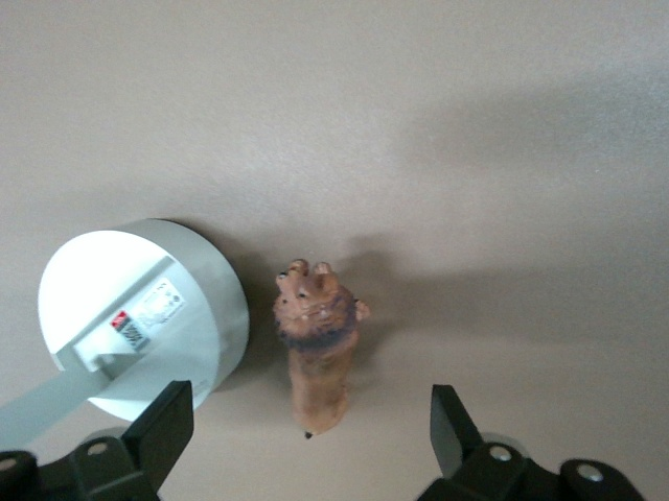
[request] Could you work out the distance between the spot at pixel (175,421) and the white disc at pixel (147,318)?
[reply] 11.2 centimetres
[request] How far from the camera would you say the white disc at pixel (147,318) is?
[reply] 23.2 centimetres
[request] depth check: the spot at pixel (564,241) vs the lion statue at pixel (316,350), which is farther
[reply] the spot at pixel (564,241)
[request] I want to know how far the spot at pixel (175,421) is from the camera.
[reply] 13.6 centimetres
[request] Depth reading at the spot at pixel (479,446)?
[reply] 11.0 centimetres
[request] In this picture, how far from the camera is the spot at pixel (609,367)?
[reply] 20.5 centimetres
